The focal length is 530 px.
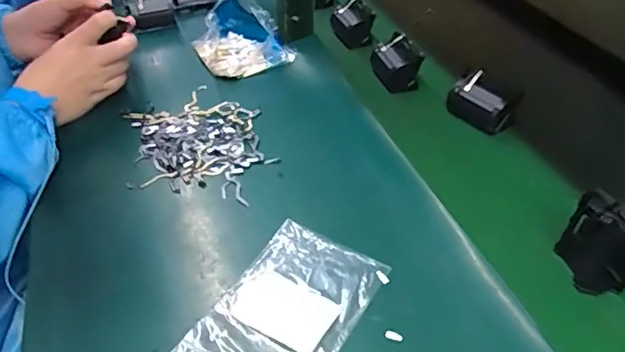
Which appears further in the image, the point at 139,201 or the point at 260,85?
the point at 260,85

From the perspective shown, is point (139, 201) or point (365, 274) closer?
point (365, 274)

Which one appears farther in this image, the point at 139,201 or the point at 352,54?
the point at 352,54

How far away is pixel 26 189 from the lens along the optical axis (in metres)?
0.485

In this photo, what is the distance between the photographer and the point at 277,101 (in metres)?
0.636

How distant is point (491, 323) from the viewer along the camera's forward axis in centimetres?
38.9

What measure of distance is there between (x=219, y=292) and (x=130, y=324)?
7.1 cm

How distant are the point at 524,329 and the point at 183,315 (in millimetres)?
246

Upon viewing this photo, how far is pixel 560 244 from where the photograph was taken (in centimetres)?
45.7

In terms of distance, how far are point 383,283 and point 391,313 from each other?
0.028 meters

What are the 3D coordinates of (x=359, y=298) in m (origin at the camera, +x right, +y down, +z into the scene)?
(0.036, 0.094, 0.415)

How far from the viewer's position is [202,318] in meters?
0.397

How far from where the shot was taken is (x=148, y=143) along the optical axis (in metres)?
0.561

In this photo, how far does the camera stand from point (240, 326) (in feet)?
1.298

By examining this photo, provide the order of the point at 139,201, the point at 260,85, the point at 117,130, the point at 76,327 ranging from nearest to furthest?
the point at 76,327 → the point at 139,201 → the point at 117,130 → the point at 260,85

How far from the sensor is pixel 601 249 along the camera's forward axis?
434mm

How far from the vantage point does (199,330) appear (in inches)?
15.27

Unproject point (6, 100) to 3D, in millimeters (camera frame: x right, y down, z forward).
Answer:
(-306, -76, 511)

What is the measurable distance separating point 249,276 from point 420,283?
0.444 feet

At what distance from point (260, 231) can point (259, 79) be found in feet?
0.861

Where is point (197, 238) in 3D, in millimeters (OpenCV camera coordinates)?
(-101, 55, 461)

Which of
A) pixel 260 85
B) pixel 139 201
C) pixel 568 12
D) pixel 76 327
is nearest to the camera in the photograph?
pixel 76 327

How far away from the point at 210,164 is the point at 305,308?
7.67 inches
